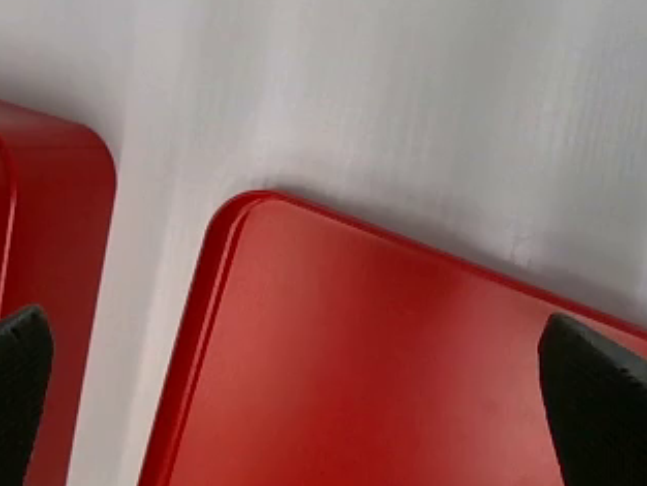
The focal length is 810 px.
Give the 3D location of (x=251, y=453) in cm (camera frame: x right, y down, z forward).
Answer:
(-2.6, 7.6, 29.2)

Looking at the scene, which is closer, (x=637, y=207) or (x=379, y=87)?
(x=637, y=207)

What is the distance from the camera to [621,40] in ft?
0.76

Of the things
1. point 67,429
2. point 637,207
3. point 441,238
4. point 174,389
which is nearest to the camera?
point 637,207

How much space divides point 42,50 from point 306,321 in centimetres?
14.8

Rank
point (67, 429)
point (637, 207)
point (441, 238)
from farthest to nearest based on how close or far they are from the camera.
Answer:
1. point (67, 429)
2. point (441, 238)
3. point (637, 207)

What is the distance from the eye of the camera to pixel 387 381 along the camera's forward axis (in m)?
0.27

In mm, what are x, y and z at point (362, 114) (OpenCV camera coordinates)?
(13, -42, 262)

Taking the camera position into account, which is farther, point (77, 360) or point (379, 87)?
point (77, 360)

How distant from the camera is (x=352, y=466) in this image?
0.908ft

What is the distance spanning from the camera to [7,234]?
0.26 meters

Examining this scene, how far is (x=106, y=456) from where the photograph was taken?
320 mm

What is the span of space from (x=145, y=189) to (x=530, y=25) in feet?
0.48

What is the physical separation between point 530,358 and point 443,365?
0.090ft

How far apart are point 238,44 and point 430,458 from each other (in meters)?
0.15

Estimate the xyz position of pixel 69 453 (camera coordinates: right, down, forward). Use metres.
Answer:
(-0.103, 0.085, 0.325)

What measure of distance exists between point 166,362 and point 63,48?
0.13 metres

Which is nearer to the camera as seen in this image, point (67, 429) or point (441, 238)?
point (441, 238)

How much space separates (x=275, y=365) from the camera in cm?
28.3

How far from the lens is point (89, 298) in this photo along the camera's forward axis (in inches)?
12.09

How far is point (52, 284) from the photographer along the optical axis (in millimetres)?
283

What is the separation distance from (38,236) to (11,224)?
0.046 ft

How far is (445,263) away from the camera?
25.6 cm
